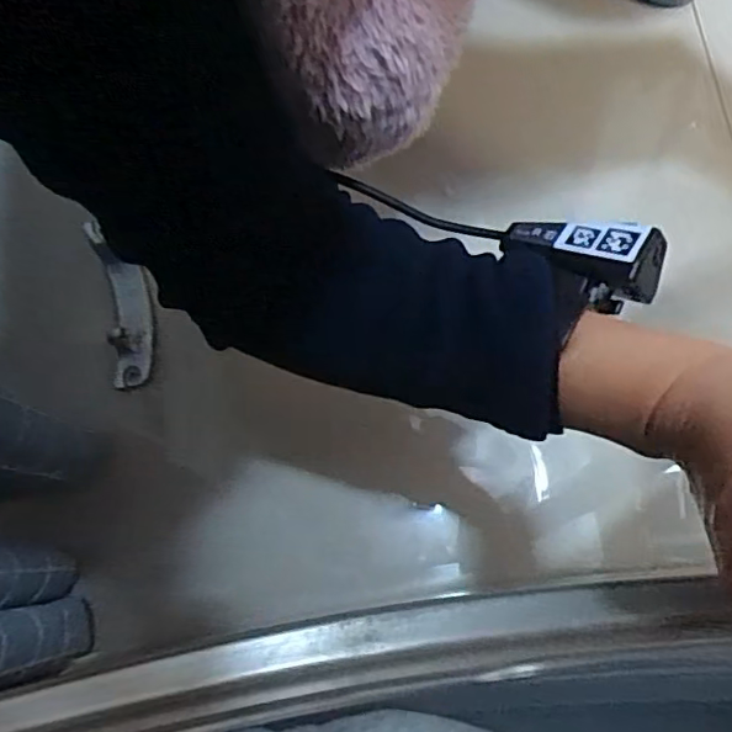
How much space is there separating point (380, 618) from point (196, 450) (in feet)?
1.26

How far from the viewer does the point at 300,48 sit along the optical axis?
286mm

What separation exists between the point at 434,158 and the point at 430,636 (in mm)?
537

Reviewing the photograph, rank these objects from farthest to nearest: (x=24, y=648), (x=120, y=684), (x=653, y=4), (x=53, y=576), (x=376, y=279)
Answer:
(x=653, y=4)
(x=53, y=576)
(x=24, y=648)
(x=376, y=279)
(x=120, y=684)

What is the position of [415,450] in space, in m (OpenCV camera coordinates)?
(0.055, 0.092, 0.791)

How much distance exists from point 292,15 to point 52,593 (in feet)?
1.33

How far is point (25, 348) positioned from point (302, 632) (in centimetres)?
50.6

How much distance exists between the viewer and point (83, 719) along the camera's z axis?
0.30m

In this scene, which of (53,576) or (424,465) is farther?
(424,465)

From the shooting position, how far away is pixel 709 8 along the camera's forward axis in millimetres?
720

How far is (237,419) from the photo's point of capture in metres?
0.76

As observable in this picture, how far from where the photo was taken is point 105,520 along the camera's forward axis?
0.65 metres

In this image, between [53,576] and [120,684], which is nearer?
[120,684]

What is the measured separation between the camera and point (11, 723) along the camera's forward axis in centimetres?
28.9

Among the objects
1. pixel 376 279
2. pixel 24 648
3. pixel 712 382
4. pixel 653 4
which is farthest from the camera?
pixel 653 4

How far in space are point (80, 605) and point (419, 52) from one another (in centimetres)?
43.9

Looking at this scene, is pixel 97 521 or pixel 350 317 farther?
pixel 97 521

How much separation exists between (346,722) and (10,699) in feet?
0.58

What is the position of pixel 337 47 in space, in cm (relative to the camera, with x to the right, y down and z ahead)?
(-1.1, -12.6, 28.6)

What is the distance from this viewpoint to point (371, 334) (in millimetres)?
362

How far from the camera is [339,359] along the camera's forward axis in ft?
1.21

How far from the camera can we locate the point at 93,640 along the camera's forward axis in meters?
0.53

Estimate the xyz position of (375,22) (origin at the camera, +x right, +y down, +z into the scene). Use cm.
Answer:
(0.4, -13.4, 28.3)
